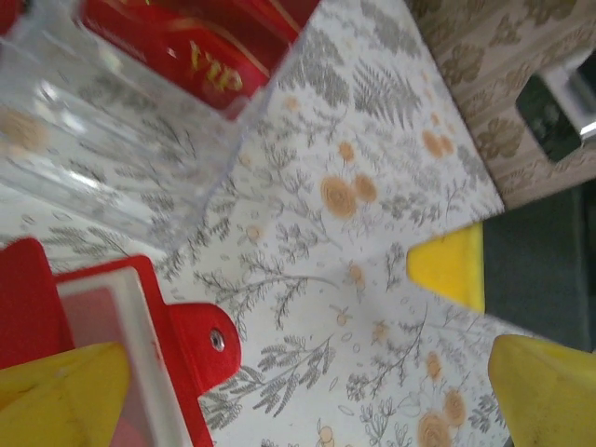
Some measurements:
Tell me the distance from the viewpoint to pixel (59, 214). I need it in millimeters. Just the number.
174

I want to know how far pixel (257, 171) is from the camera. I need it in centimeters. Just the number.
26.2

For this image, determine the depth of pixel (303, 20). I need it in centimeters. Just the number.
17.9

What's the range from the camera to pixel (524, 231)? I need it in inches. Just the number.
5.1

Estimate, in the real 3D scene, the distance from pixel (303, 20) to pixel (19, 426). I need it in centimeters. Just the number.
18.6

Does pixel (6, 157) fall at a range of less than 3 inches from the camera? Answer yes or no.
no

